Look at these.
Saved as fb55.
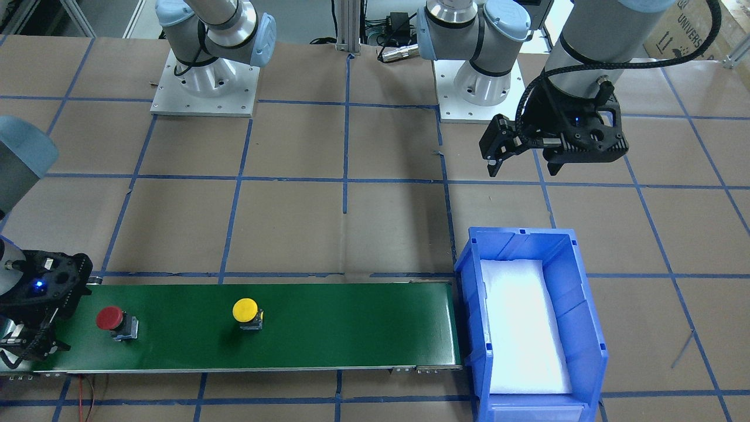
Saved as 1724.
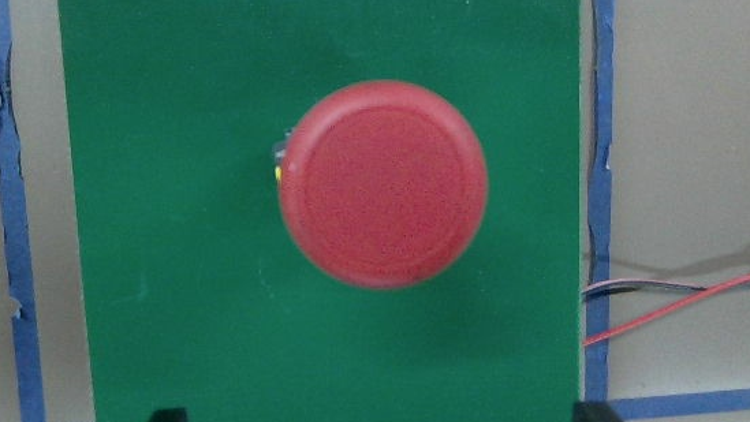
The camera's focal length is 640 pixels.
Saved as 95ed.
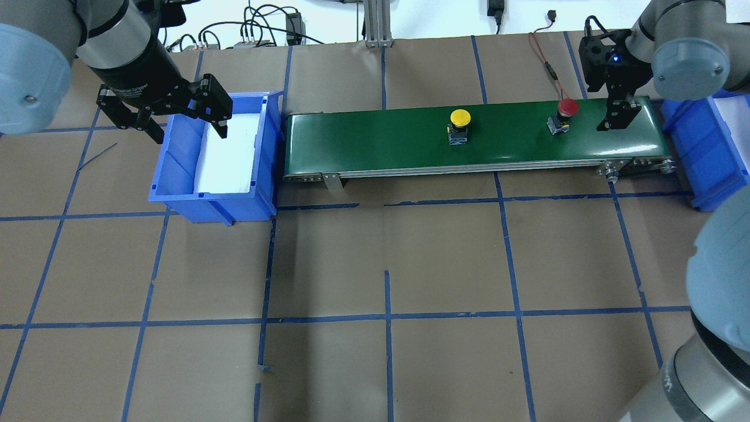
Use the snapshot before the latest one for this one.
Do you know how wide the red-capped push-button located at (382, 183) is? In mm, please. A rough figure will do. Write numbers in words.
Forty-eight millimetres.
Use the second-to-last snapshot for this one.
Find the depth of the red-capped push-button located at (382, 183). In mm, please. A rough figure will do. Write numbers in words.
One hundred forty-two millimetres.
